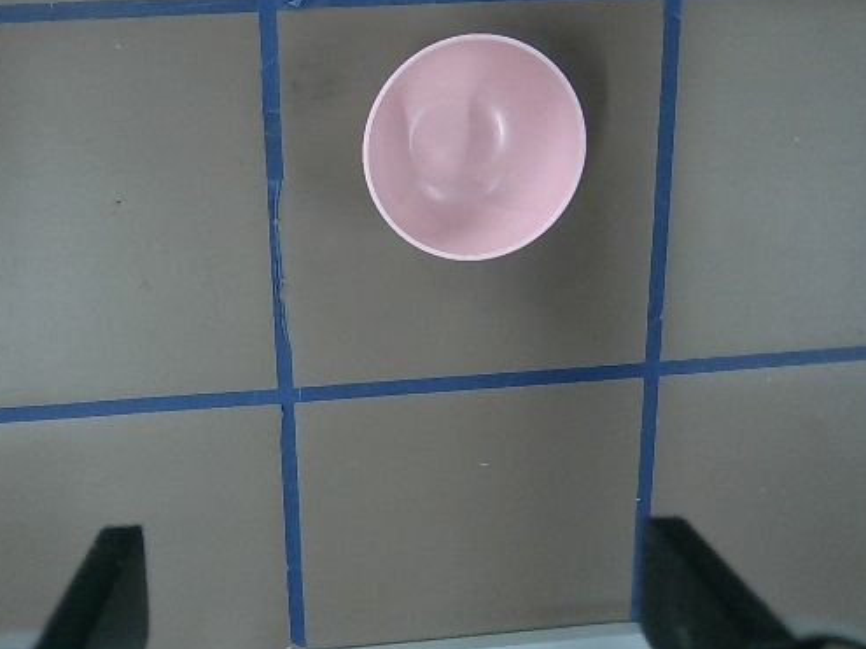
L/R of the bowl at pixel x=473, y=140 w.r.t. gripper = right
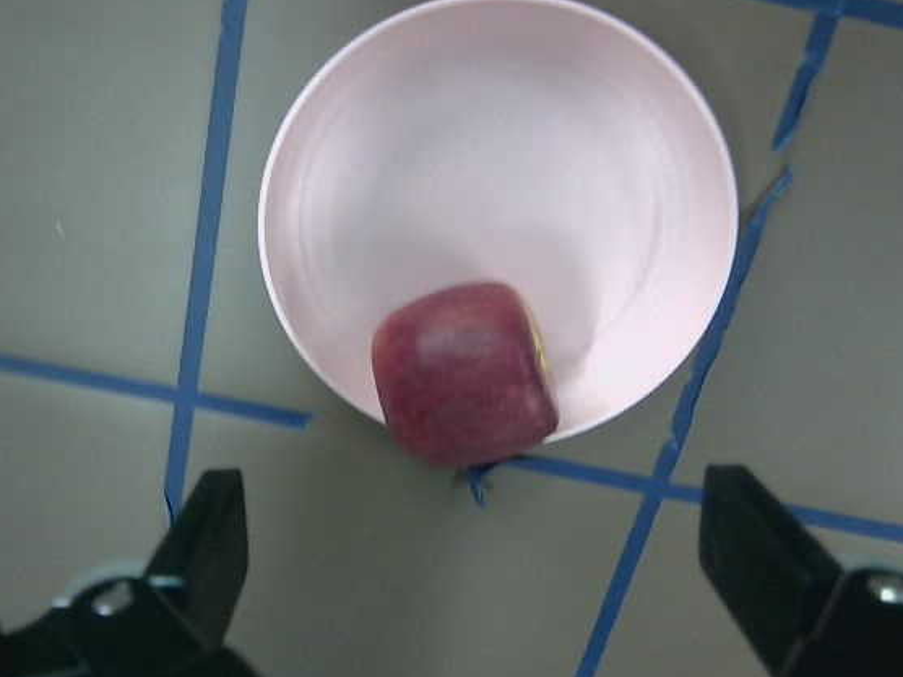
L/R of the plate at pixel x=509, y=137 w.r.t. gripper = right
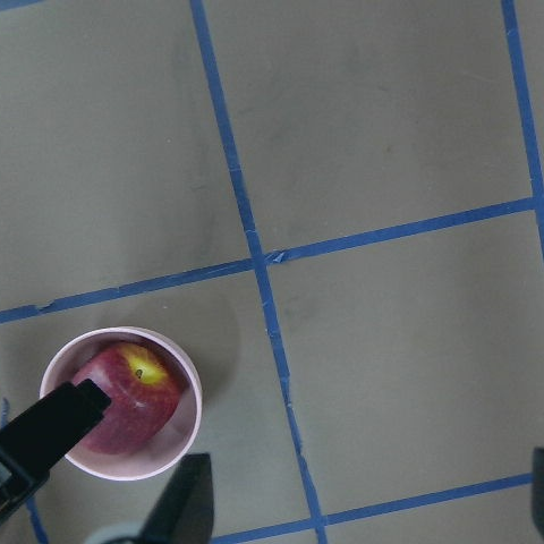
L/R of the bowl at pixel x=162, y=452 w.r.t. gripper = left
